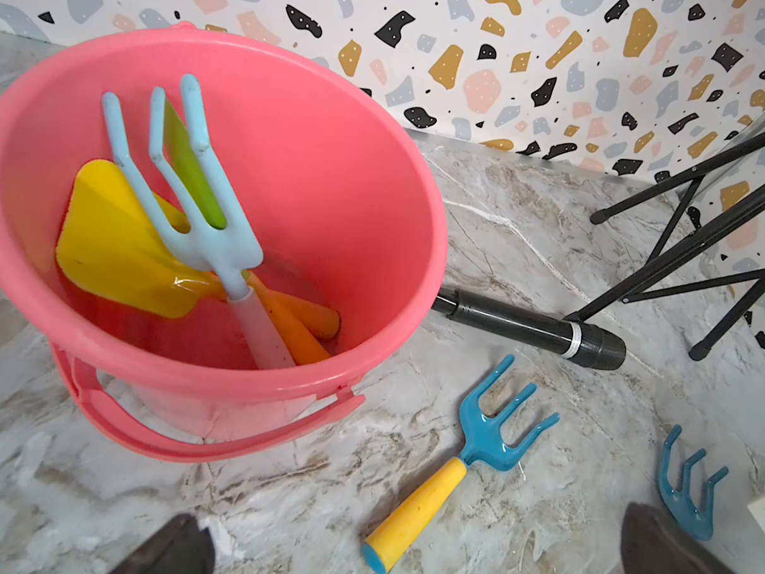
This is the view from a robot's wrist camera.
the pink bucket located at (x=409, y=172) width estimate - 203 mm
farther from viewpoint the black microphone located at (x=533, y=330) vs the yellow shovel located at (x=113, y=251) - the black microphone
the yellow handle located at (x=447, y=472) vs the light-blue rake located at (x=218, y=248) nearer camera - the light-blue rake
